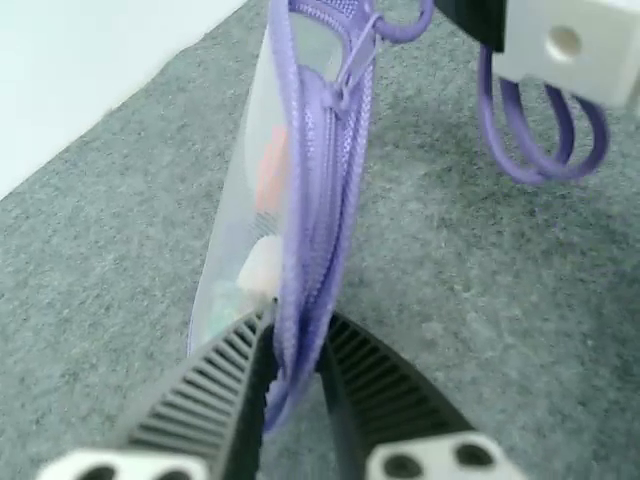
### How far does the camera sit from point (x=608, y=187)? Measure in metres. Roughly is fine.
0.29 metres

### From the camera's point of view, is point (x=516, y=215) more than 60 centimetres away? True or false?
false

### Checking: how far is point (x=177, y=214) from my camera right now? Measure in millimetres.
354 millimetres

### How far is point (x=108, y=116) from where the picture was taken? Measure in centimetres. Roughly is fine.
45 centimetres

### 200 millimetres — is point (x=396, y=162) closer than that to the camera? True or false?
false

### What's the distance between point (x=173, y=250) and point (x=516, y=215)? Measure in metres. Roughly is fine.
0.24 metres

